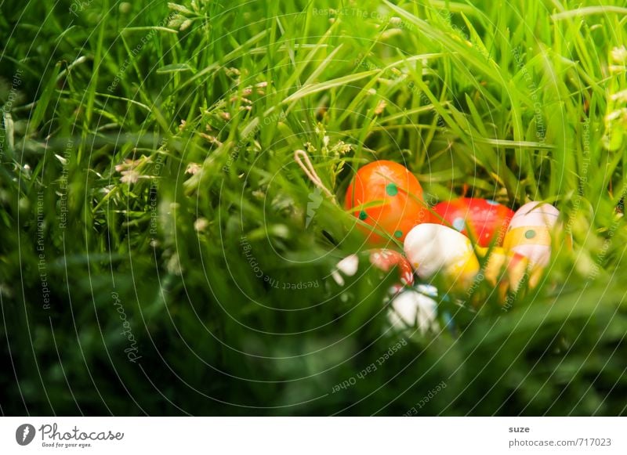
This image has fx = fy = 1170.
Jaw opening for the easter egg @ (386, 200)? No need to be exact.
4 cm.
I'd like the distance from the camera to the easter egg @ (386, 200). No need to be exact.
68 cm.
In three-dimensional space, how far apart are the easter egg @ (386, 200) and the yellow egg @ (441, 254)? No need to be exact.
5 cm.
